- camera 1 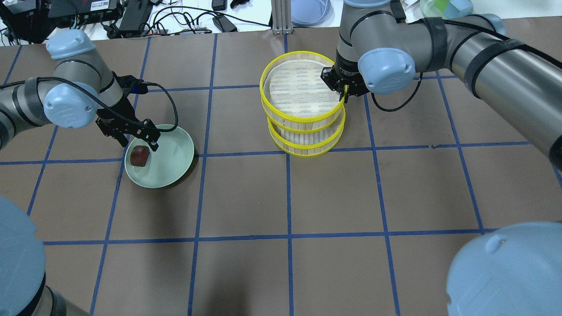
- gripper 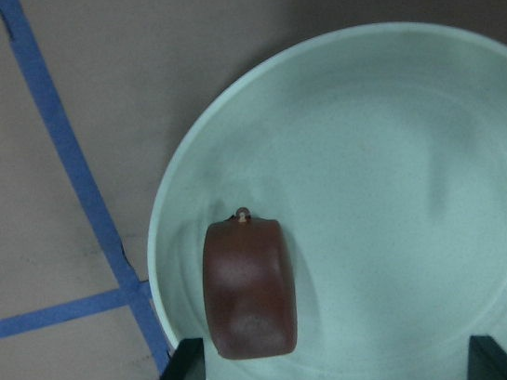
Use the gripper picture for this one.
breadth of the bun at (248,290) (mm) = 36
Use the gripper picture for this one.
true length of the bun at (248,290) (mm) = 57
